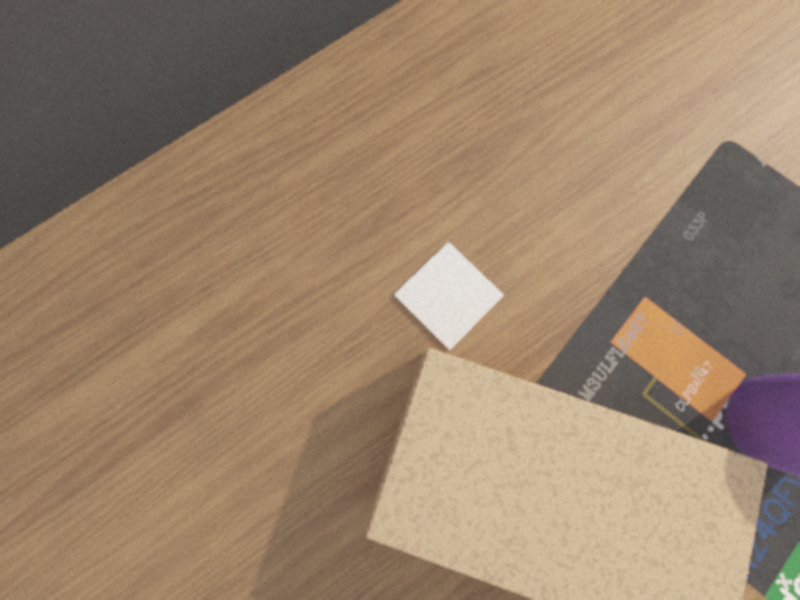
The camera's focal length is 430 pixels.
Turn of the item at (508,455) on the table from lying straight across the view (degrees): 19°
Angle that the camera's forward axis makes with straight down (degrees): 10°
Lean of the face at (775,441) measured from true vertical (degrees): 2°
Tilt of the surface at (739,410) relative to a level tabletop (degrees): 86°
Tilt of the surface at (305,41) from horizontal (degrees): 90°
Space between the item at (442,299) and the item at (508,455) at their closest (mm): 7 mm
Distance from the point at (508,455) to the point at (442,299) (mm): 114 mm
